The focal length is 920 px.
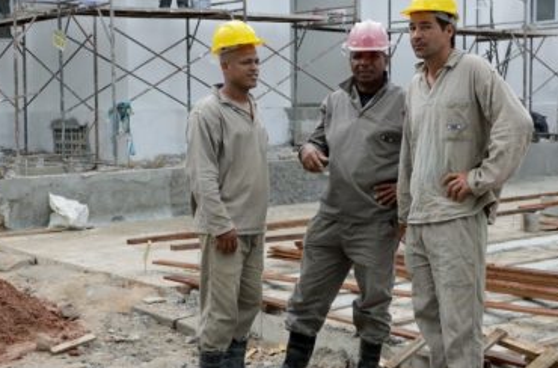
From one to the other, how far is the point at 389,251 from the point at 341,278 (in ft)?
1.08

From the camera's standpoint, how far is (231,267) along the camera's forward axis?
4.57 meters

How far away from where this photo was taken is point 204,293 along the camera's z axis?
467 cm

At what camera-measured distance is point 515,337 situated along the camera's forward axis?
16.8 ft

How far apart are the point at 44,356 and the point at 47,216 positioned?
509 centimetres

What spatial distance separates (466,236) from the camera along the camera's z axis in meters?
4.17

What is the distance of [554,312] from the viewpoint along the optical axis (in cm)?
598

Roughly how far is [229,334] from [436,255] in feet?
3.69

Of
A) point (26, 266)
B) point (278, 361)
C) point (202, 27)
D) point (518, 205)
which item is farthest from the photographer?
point (202, 27)

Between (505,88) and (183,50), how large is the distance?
10.5m

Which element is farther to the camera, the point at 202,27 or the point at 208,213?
the point at 202,27

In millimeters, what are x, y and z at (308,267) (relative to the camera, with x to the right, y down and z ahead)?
(148, 438, 4888)

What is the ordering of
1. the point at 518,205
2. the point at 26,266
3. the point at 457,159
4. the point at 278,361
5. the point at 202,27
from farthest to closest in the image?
the point at 202,27 → the point at 518,205 → the point at 26,266 → the point at 278,361 → the point at 457,159

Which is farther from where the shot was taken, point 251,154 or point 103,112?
point 103,112

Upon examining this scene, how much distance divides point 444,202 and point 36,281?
182 inches

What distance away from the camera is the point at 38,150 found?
47.7ft

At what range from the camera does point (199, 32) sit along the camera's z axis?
14.4 metres

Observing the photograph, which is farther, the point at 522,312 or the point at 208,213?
the point at 522,312

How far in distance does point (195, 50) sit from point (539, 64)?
34.0ft

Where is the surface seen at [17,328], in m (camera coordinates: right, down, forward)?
(-1.77, 0.98, 6.12)

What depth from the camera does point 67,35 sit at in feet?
44.7

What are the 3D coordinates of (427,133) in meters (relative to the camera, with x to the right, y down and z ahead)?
(0.66, -0.23, 4.26)

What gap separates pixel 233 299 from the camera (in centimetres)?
460
